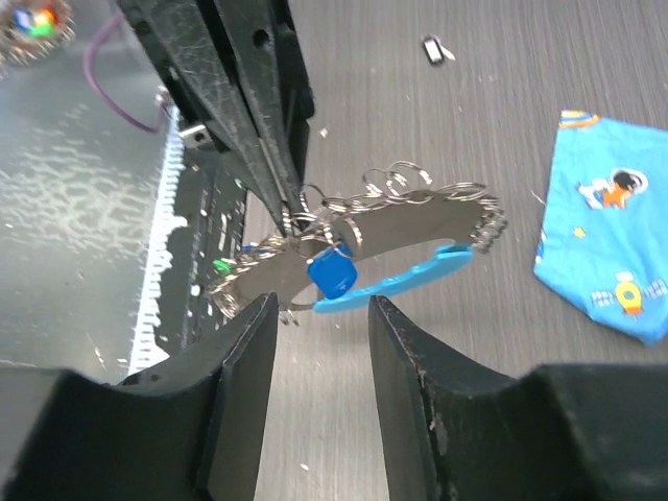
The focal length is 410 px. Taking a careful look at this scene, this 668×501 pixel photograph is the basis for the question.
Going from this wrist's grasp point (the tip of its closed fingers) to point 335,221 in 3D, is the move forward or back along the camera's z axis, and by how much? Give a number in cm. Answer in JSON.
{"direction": "forward", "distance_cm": 3.4}

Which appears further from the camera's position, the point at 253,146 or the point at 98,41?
the point at 98,41

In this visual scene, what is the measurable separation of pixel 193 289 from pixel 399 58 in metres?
0.44

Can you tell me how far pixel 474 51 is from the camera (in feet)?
1.90

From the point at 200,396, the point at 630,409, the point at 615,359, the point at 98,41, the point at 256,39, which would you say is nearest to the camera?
the point at 630,409

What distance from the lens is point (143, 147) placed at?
0.60 m

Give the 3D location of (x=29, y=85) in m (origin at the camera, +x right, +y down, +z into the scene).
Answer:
(-0.495, -0.282, 0.672)

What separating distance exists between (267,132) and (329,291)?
0.256 feet

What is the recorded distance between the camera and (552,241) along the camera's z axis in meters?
0.47

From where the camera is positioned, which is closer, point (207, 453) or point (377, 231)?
point (207, 453)

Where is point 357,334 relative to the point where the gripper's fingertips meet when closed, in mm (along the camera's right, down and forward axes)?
(37, 76, 337)

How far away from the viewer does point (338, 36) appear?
62.1 cm

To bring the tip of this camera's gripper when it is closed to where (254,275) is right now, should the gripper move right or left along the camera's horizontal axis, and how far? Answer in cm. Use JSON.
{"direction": "left", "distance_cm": 3.5}

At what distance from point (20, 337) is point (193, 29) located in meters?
0.55

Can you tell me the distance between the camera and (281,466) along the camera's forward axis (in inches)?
17.92

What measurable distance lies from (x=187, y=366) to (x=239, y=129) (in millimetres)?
123

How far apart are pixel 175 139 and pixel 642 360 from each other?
652mm

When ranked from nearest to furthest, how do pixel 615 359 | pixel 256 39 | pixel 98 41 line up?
pixel 256 39 → pixel 615 359 → pixel 98 41

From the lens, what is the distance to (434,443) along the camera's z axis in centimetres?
6.1

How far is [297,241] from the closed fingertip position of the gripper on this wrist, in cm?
4.7

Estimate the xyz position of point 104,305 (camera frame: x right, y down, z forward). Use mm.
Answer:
(-295, 66, 538)

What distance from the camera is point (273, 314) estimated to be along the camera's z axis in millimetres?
135

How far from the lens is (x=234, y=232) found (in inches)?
21.50

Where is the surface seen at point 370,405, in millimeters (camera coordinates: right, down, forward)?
(47, 169, 461)

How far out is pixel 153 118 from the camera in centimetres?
61.8

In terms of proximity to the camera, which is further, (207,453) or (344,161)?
(344,161)

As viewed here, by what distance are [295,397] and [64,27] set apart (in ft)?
2.36
